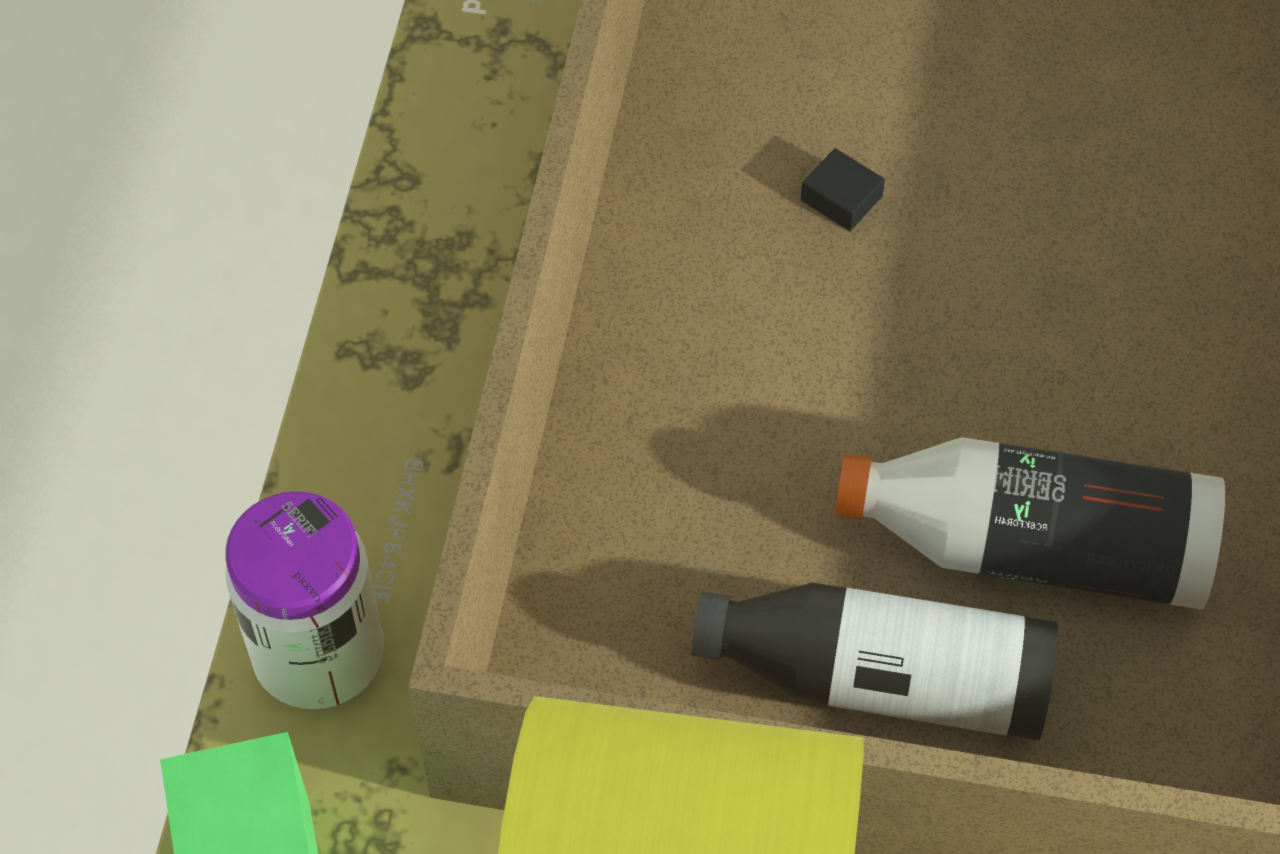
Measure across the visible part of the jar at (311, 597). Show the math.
True size ≈ 6.0 cm
Endpoints: (237, 616), (371, 583)
Size in pixels = √((371 − 237)² + (616 − 583)²) = 138 px
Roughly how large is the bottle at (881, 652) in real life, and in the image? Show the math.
True size ≈ 16.1 cm
Endpoints: (695, 622), (1051, 681)
Size in pixels = √((1051 − 695)² + (681 − 622)²) = 361 px
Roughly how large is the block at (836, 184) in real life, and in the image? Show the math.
True size ≈ 3.6 cm
Endpoints: (813, 170), (871, 207)
Size in pixels = √((871 − 813)² + (207 − 170)²) = 69 px
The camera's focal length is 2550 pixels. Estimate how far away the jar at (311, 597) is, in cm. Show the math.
Depth = focal length × true size ÷ size in pixels = 2550 × 6.0 ÷ 138 = 110.9 cm
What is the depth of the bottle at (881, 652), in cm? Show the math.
Depth = focal length × true size ÷ size in pixels = 2550 × 16.1 ÷ 361 = 113.7 cm
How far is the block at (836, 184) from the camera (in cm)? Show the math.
Depth = focal length × true size ÷ size in pixels = 2550 × 3.6 ÷ 69 = 133.0 cm
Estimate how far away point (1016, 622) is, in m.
1.140
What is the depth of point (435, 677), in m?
1.053
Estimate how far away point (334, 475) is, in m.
1.239
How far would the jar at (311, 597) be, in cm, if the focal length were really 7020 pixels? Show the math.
Depth = focal length × true size ÷ size in pixels = 7020 × 6.0 ÷ 138 = 305.2 cm
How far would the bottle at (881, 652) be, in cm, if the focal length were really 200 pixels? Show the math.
Depth = focal length × true size ÷ size in pixels = 200 × 16.1 ÷ 361 = 8.9 cm
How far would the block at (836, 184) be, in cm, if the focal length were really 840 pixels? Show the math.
Depth = focal length × true size ÷ size in pixels = 840 × 3.6 ÷ 69 = 43.8 cm
